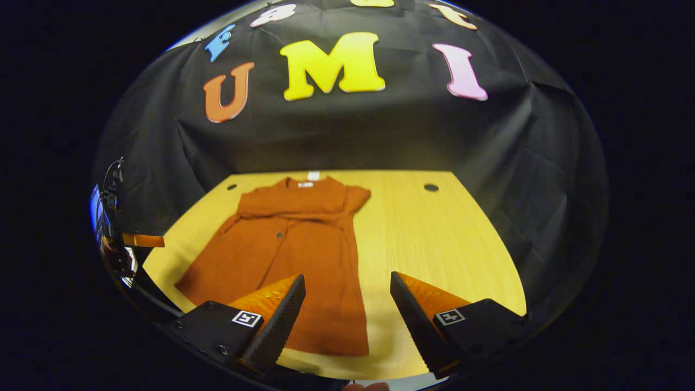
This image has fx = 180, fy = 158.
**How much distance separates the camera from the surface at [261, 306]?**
The camera is 81 millimetres from the surface at [261, 306].

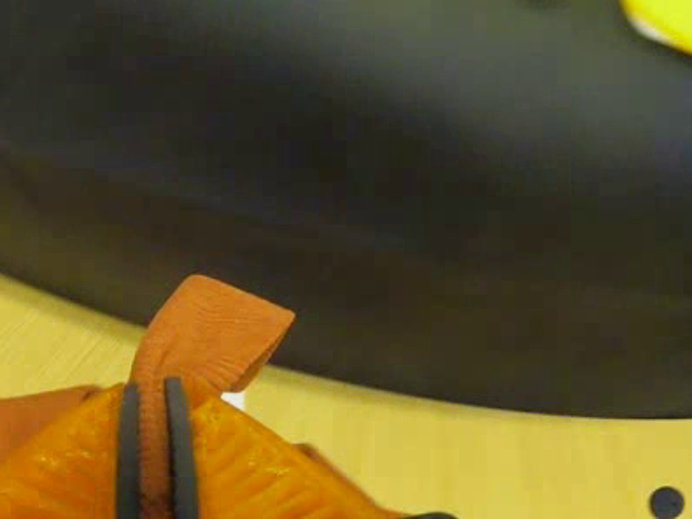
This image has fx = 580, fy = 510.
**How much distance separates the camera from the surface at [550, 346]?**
The camera is 442 millimetres from the surface at [550, 346].

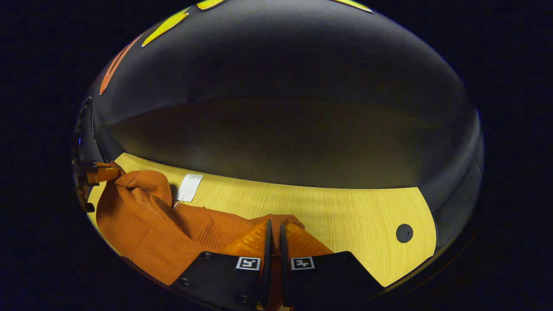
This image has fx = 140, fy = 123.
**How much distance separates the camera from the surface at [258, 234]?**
The camera is 110 millimetres from the surface at [258, 234].

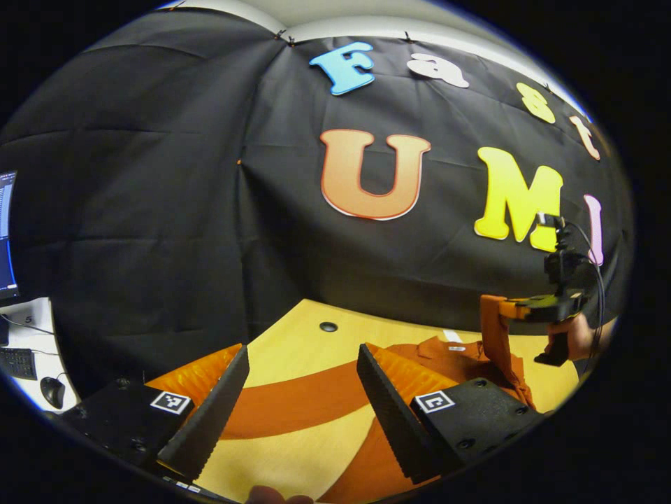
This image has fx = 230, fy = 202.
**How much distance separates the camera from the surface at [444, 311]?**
The camera is 618 millimetres from the surface at [444, 311].

